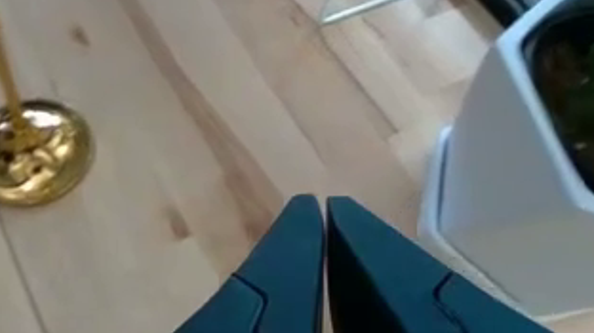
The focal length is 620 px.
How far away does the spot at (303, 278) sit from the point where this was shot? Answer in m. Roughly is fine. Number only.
0.08
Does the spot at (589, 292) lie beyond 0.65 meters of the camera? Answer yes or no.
No
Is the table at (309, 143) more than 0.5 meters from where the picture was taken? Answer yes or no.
No
